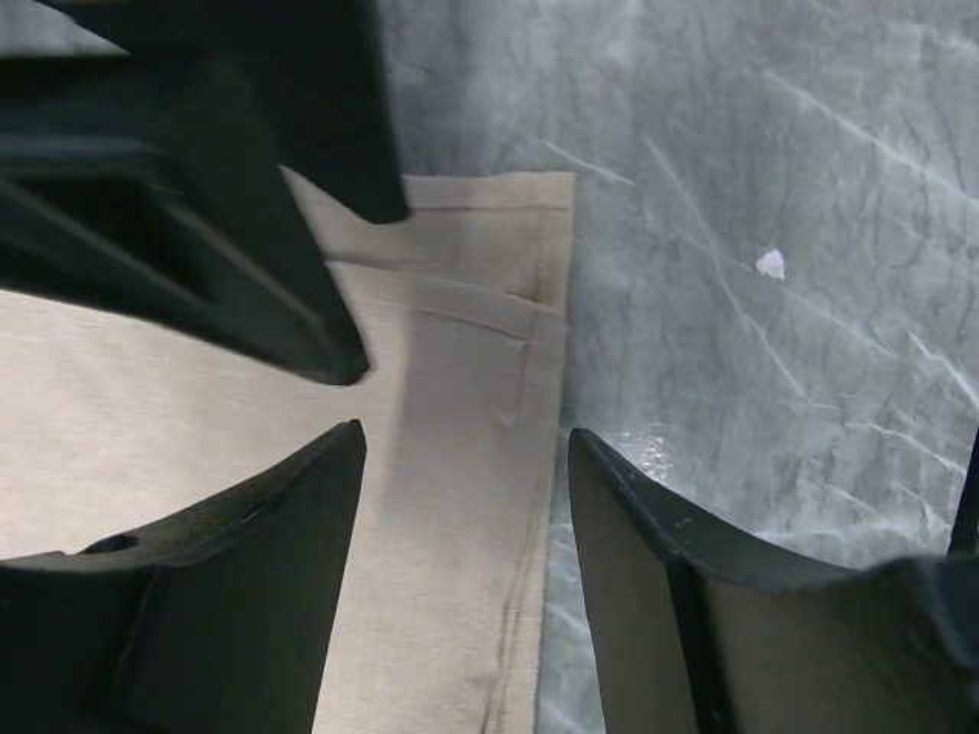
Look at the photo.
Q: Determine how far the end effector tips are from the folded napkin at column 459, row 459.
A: 45 mm
